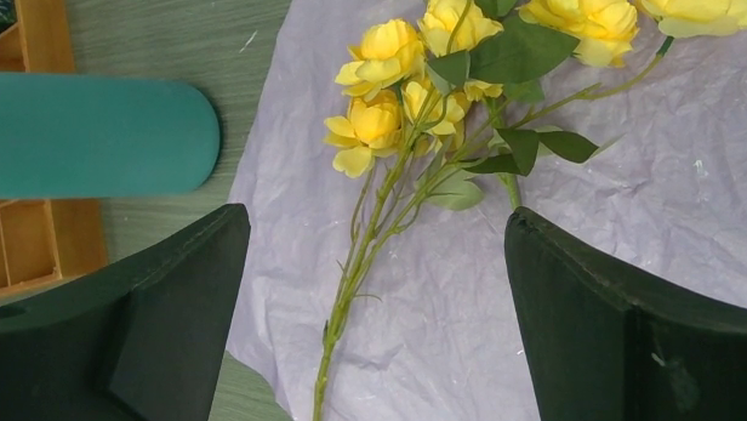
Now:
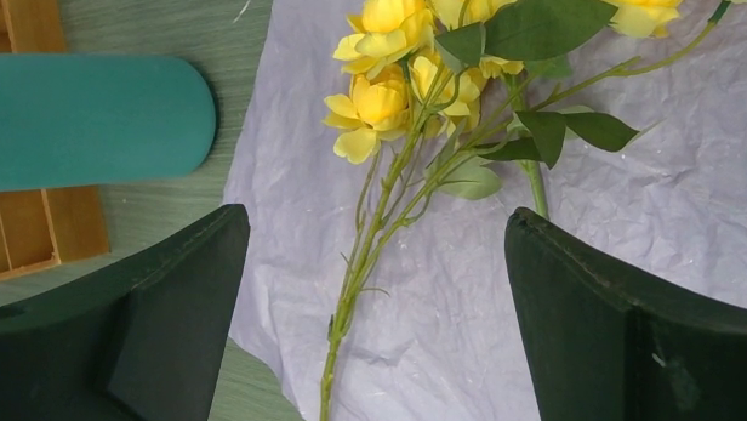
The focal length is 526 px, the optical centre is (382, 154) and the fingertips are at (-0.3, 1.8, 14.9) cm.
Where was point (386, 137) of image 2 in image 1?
[380, 154]
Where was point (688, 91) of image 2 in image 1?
[643, 114]
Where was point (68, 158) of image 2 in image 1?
[74, 172]
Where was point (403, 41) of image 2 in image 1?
[397, 68]
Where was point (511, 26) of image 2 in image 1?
[491, 54]
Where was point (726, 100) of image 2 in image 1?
[675, 121]
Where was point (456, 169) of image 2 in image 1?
[443, 182]
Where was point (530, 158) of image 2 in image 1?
[508, 171]
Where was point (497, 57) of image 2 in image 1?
[480, 81]
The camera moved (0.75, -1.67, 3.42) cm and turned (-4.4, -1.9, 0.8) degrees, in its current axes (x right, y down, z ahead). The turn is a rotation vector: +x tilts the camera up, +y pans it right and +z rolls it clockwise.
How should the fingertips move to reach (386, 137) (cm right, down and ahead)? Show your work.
Match in image 1: (380, 154)
Lens distortion: small
Without the rotation = (380, 154) rotated by (4.4, 1.9, -0.8) degrees = (397, 113)
Parallax in y = 113 - 137 = -24 px
Pixels from centre = 113 - 154 = -41 px
Depth = (focal length * move down - pixels from centre * move ahead) / parallax = (526 * (-1.67) - (-41) * 3.42) / (-24) = (-878.42 - (-140.22)) / (-24) = -738.2 / (-24) = 30.8 cm
Right of the camera = (x - centre x) * depth / focal length = (386 - 382) * 30.8 / 526 = 0.2 cm
Down from the camera = (y - centre y) * depth / focal length = (137 - 154) * 30.8 / 526 = -1.0 cm
From the fingertips = (right, down, depth) - fingertips = (0.2, -1.0, 30.8) - (-0.3, 1.8, 14.9) = (0.5, -2.8, 15.9) cm
Between the fingers? no
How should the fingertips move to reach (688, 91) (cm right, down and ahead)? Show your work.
Match in image 1: (643, 114)
Lens distortion: small
Without the rotation = (643, 114) rotated by (4.4, 1.9, -0.8) degrees = (667, 68)
Parallax in y = 68 - 91 = -23 px
Pixels from centre = 68 - 154 = -86 px
Depth = (focal length * move down - pixels from centre * move ahead) / parallax = (526 * (-1.67) - (-86) * 3.42) / (-23) = (-878.42 - (-294.12)) / (-23) = -584.3 / (-23) = 25.4 cm
Right of the camera = (x - centre x) * depth / focal length = (688 - 382) * 25.4 / 526 = 14.8 cm
Down from the camera = (y - centre y) * depth / focal length = (91 - 154) * 25.4 / 526 = -3.0 cm
From the fingertips = (right, down, depth) - fingertips = (14.8, -3.0, 25.4) - (-0.3, 1.8, 14.9) = (15.1, -4.8, 10.5) cm
Between the fingers? no
